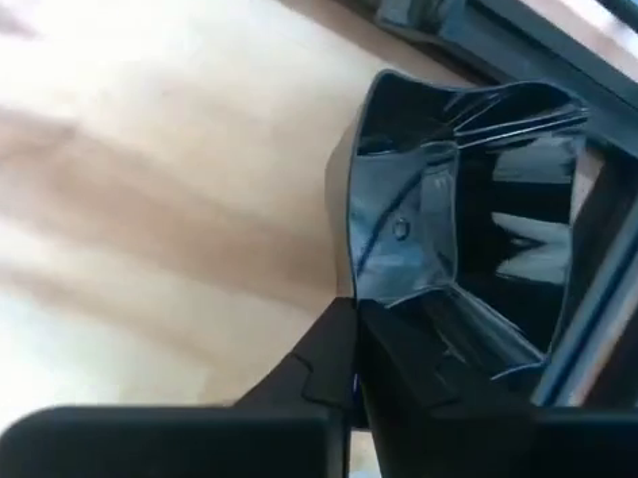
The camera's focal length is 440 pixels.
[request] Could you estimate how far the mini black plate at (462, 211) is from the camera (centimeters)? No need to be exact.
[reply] Roughly 14cm from the viewpoint.
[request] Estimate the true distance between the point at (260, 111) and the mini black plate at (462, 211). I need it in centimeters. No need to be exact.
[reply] About 7cm, straight-line.
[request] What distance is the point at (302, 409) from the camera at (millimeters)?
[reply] Roughly 36mm.
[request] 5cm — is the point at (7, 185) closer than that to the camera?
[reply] No
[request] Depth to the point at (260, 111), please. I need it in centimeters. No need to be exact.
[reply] 13cm.
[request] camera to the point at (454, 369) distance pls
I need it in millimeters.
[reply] Depth: 70mm.
